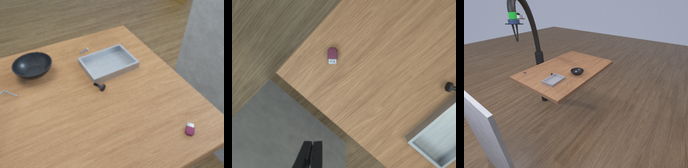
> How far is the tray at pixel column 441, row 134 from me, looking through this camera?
46.6 centimetres
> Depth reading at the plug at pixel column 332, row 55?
40.0 centimetres
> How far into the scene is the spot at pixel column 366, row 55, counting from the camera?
41.0 centimetres
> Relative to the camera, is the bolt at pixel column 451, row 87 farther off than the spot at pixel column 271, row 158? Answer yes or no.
no
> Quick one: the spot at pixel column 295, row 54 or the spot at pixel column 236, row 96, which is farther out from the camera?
the spot at pixel column 236, row 96
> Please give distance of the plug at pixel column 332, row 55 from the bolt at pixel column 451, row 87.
23.1 centimetres
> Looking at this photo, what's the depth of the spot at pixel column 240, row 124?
74.9 centimetres
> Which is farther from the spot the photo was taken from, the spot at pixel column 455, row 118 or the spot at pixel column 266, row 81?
the spot at pixel column 266, row 81
